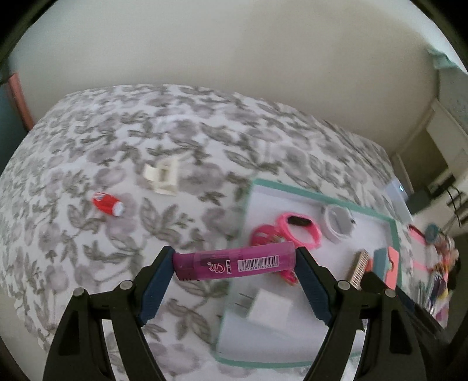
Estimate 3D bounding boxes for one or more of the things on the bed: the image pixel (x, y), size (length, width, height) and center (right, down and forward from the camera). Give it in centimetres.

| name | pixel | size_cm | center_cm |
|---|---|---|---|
| red and white bottle | [108, 204] | [5.5, 2.6, 1.8] | [-18.5, 1.8, 21.6] |
| white plastic bracket | [163, 178] | [5.0, 4.8, 2.9] | [-10.3, -2.2, 24.6] |

